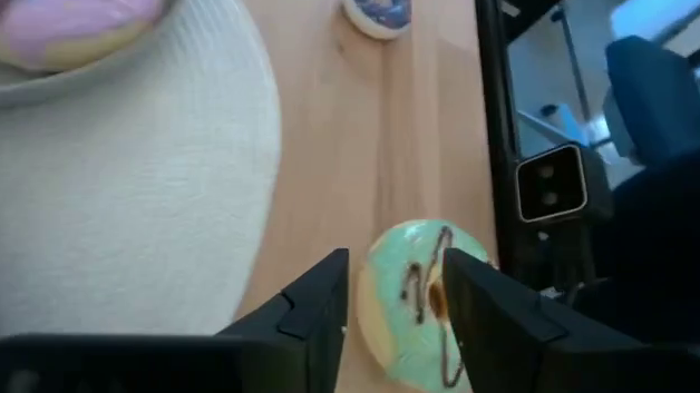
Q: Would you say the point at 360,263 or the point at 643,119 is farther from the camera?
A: point at 643,119
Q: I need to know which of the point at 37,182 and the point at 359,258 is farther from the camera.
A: point at 359,258
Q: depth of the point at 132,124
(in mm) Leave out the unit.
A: 168
